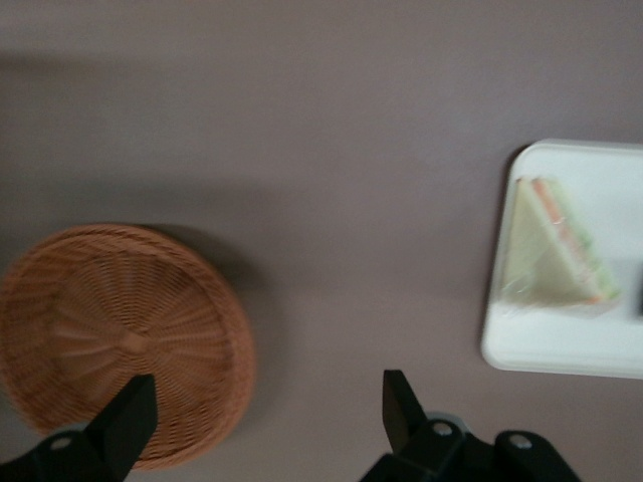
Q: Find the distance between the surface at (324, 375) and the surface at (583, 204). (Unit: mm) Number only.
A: 359
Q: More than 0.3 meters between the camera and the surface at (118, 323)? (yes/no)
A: yes
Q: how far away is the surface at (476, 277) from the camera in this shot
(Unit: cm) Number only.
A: 45.4
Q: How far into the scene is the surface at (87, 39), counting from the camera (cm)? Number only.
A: 40.6
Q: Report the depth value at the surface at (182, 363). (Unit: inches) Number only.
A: 18.4
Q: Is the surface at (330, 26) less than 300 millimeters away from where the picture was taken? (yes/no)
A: no
